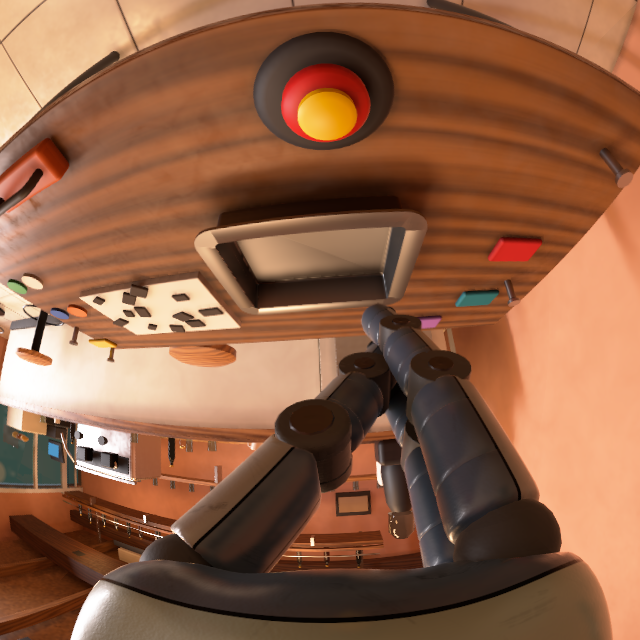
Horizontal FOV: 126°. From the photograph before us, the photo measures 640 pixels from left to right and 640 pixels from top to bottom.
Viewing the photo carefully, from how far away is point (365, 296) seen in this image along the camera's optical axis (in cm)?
46.0

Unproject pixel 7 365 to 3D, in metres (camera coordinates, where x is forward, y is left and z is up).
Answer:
(2.214, 4.113, -0.599)

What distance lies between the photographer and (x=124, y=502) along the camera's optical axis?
4.043 m

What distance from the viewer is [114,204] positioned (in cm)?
28.2

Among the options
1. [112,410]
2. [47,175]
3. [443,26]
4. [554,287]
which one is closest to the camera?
[443,26]

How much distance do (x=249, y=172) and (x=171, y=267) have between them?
23.4 centimetres

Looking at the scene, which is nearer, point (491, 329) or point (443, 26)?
point (443, 26)

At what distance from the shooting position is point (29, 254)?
1.056 feet

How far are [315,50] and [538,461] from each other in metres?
2.246

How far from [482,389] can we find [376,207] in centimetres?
261.6

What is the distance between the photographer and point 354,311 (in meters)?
0.618

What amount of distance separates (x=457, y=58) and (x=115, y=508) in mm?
5508

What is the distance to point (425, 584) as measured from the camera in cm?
2.3

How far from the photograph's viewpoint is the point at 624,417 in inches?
29.58

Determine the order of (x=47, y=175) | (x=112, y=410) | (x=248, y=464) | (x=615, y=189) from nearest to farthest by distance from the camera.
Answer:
(x=248, y=464) → (x=47, y=175) → (x=615, y=189) → (x=112, y=410)

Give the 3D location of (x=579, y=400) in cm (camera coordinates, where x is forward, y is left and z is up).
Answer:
(109.9, -140.8, -43.7)

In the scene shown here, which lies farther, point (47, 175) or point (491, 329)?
point (491, 329)

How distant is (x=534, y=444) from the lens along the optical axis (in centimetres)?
148.6

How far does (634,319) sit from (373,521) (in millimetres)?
4447

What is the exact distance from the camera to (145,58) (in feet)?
0.447

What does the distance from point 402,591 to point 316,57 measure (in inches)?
10.30

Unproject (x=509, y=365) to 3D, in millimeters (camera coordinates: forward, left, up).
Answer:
(1891, -1449, -348)

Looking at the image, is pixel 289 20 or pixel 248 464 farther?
pixel 289 20
